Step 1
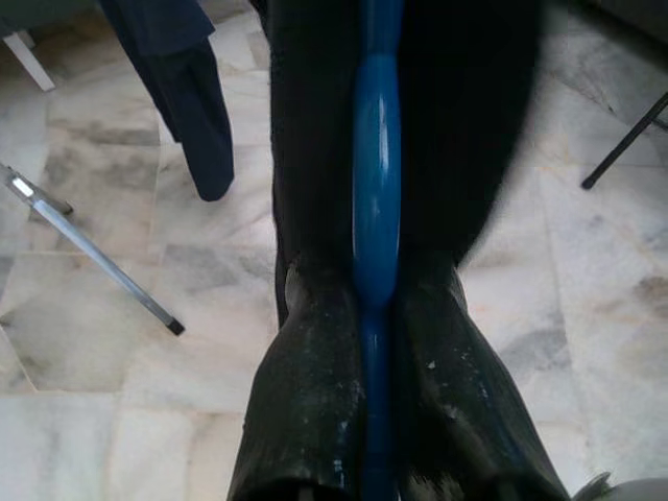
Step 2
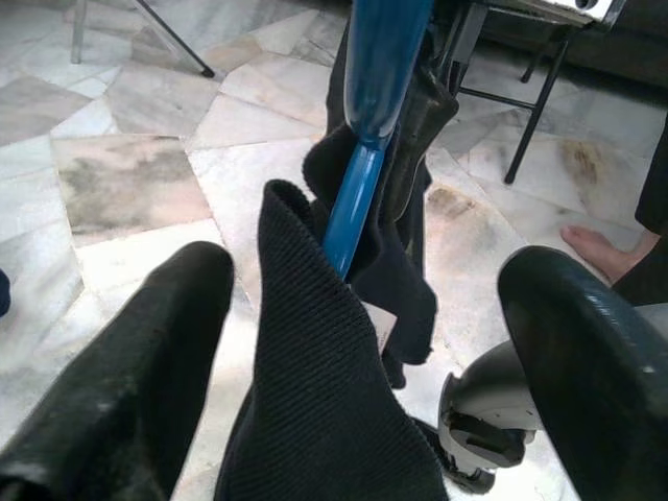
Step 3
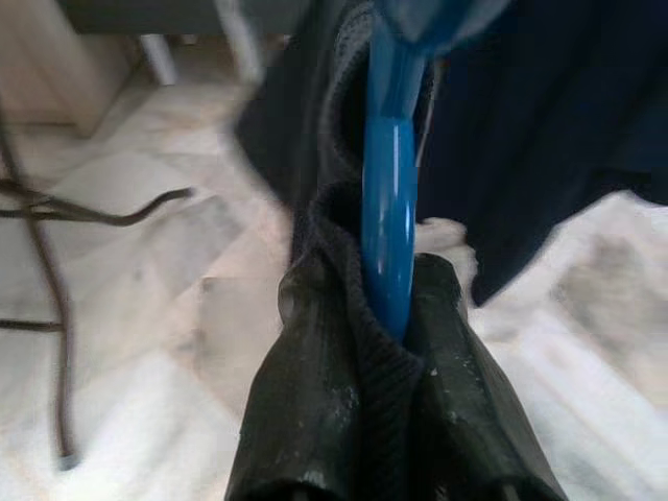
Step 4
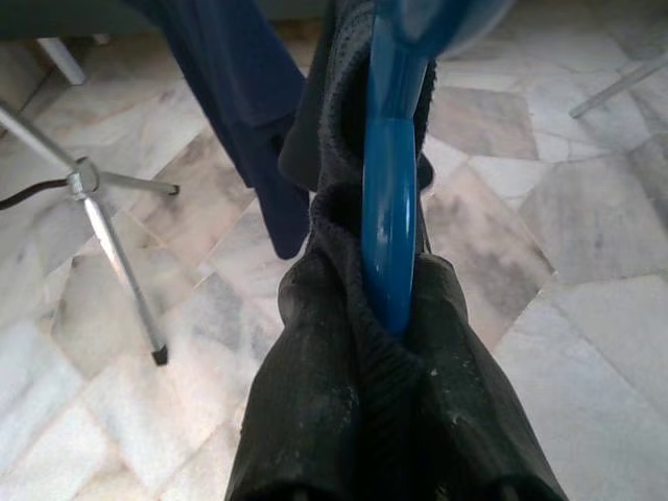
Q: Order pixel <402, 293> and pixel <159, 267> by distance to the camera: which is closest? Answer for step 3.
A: Pixel <402, 293>
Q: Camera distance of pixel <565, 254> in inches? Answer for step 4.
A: 33.2 inches
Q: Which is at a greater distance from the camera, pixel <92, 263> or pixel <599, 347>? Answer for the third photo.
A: Pixel <92, 263>
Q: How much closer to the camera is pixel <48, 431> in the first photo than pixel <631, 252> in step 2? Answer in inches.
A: 8.7 inches
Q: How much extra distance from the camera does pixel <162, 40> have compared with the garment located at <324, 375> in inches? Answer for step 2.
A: 48.1 inches
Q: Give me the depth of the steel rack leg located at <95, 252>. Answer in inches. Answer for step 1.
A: 28.3 inches
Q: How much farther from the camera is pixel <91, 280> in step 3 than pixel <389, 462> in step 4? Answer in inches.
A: 32.1 inches
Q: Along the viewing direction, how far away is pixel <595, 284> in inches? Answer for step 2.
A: 2.9 inches
